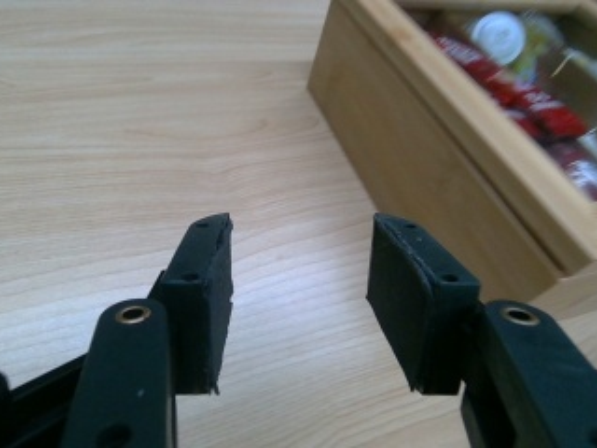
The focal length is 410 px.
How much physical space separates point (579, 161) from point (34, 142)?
0.305 metres

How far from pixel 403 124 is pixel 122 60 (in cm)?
21.9

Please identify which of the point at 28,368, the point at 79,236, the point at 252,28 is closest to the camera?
the point at 28,368

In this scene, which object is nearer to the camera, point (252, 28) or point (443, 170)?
point (443, 170)

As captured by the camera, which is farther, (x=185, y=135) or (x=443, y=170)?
(x=185, y=135)

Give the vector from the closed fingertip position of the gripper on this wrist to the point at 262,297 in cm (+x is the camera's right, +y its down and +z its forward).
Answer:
(-1.9, 3.0, 9.5)

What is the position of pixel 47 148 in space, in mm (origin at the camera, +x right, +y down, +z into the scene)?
(-153, -46, 234)

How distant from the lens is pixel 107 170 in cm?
23.4

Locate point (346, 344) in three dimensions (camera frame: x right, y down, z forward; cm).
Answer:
(2.3, 6.0, 20.5)

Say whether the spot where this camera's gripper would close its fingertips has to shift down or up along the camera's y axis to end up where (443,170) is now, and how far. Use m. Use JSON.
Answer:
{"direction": "up", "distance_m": 0.034}

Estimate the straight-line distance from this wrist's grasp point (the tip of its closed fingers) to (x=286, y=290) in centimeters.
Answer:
10.5

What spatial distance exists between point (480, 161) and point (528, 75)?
0.136 m

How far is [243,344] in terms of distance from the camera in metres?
0.191

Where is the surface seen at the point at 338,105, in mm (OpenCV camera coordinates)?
(28, -84, 291)

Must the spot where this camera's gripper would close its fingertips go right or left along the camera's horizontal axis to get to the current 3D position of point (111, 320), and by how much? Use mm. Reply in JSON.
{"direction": "left", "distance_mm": 31}

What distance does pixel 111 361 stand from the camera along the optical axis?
57mm

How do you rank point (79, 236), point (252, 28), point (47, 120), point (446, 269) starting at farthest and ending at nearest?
point (252, 28) → point (47, 120) → point (79, 236) → point (446, 269)

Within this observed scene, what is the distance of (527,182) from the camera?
0.561ft

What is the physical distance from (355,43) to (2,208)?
0.229 metres

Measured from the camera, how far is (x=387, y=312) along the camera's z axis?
94 millimetres

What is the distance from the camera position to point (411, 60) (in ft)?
0.718

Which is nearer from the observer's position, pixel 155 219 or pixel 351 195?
pixel 155 219

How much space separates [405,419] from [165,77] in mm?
275

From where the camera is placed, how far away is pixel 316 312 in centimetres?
21.1

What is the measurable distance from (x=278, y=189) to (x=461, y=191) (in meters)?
0.107

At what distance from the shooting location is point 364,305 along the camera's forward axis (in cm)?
22.1

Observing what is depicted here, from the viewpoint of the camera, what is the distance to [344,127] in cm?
29.0
